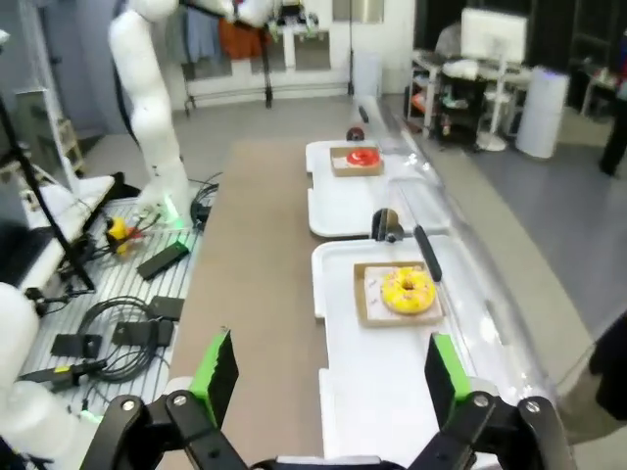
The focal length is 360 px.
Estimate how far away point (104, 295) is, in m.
0.832
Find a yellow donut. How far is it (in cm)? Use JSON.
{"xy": [408, 289], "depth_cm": 59.5}
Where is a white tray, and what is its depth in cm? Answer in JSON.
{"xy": [343, 203], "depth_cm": 82.6}
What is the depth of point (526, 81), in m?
2.797
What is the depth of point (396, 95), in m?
4.551
